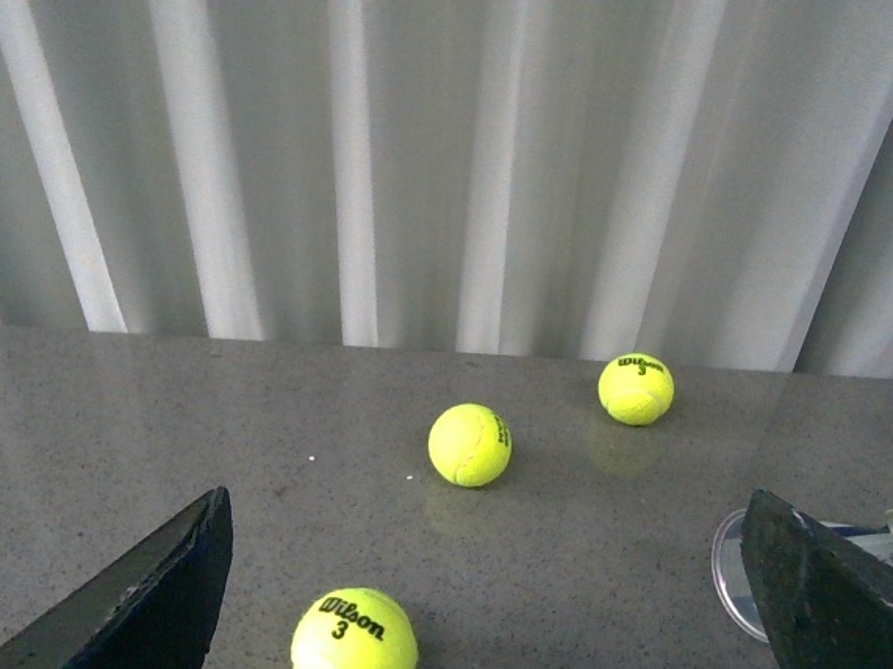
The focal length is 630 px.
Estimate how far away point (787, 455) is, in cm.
58.3
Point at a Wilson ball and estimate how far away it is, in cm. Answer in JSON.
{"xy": [354, 649], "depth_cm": 31.8}
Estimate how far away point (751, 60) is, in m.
0.558
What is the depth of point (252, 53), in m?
0.569
